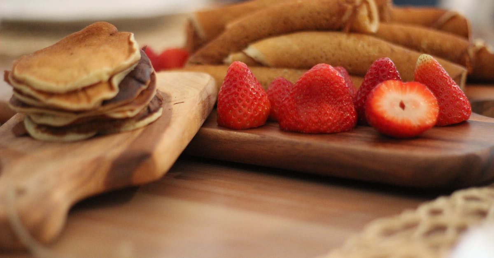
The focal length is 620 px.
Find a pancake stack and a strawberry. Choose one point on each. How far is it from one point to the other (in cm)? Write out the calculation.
Pancake stack: pixel (85, 85), depth: about 26.1 cm
Strawberry: pixel (318, 103), depth: about 29.5 cm
Gap in the image plane: about 10.3 cm
Depth gap = 29.5 - 26.1 = 3.4 cm
Distance = sqrt(gap in the image plane^2 + depth gap^2) = sqrt(10.3^2 + 3.4^2) = 10.8 cm
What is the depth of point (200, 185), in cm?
28.7
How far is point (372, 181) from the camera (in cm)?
27.5
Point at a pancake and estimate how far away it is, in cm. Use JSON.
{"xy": [341, 53], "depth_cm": 35.9}
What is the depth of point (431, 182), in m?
0.266
